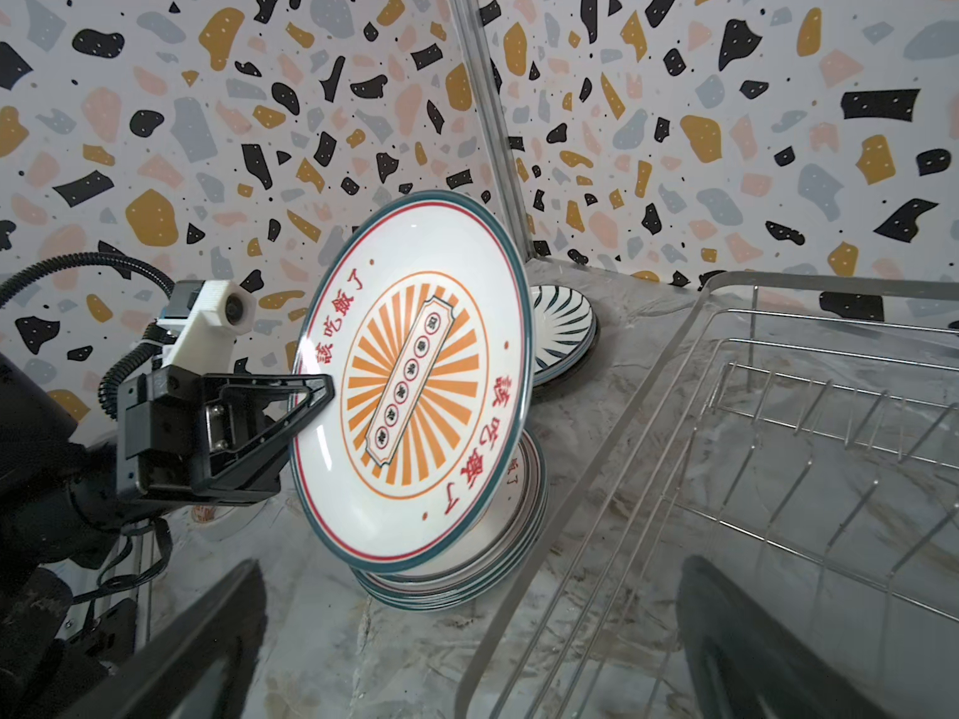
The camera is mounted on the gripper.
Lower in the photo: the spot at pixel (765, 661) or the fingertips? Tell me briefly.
The spot at pixel (765, 661) is lower in the photo.
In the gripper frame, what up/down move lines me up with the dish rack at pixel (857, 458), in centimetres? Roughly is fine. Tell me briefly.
You'd move 14 cm down.
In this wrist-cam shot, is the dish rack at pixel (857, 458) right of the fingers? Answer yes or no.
yes
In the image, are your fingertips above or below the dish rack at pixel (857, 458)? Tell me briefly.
In the image, the fingertips are below the dish rack at pixel (857, 458).
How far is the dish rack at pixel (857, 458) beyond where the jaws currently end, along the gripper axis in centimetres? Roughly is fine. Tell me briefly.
20 cm along the approach axis.
